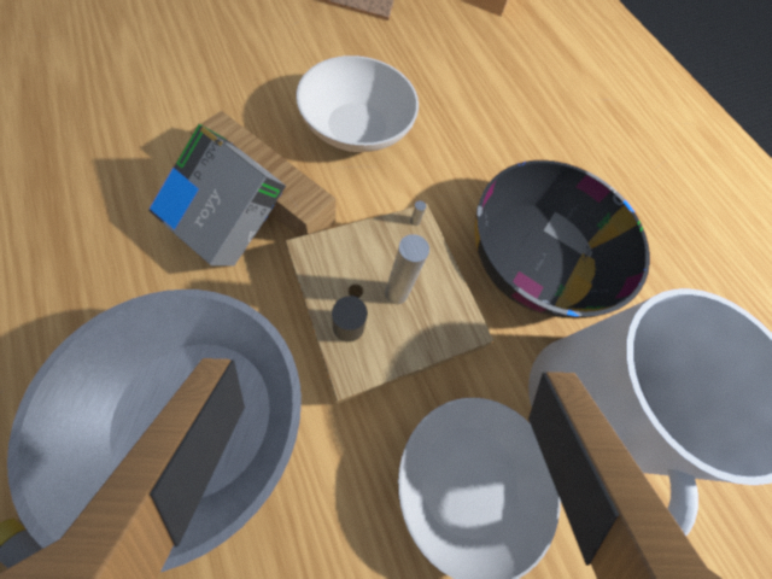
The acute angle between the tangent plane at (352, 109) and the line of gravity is 89°.
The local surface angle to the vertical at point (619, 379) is 0°.
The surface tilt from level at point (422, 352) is 0°.
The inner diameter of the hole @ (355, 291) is 1 centimeter.
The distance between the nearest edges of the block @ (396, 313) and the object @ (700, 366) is 4 centimeters.
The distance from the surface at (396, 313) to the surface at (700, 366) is 19 centimeters.
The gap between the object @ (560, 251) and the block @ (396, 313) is 2 centimeters.
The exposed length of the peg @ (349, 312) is 3 centimeters.
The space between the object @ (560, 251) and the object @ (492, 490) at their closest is 7 centimeters.
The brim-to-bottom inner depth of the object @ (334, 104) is 3 centimeters.
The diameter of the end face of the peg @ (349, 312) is 2 centimeters.
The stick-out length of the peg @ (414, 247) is 6 centimeters.
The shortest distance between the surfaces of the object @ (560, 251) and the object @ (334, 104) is 8 centimeters.
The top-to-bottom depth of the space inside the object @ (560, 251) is 4 centimeters.
